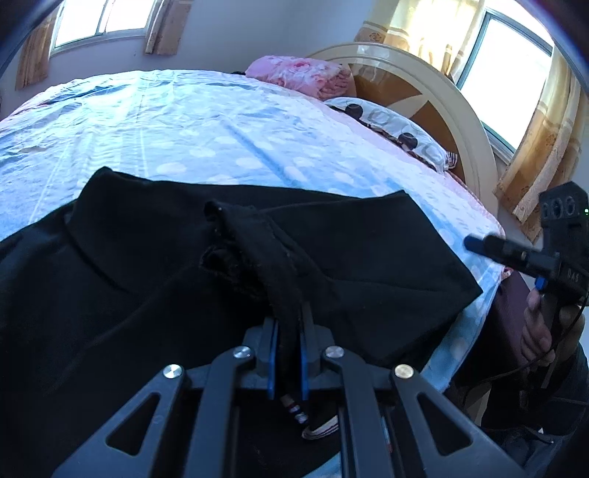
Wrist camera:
(1) What's the distance to the black pants @ <349, 250> from the camera position? Reply in plain English.
Solution: Looks like 6.4 in.
(2) What's the distance to the spot at pixel <313, 221> from the camera position? Reply in plain English.
Solution: Looks like 6.4 in.
(3) What's the distance to the rounded headboard @ <441, 99> from the camera position? Reply in plain English.
Solution: Looks like 30.0 in.
(4) What's the distance to the pink folded blanket @ <305, 75> from the camera position? Reply in plain English.
Solution: Looks like 36.9 in.
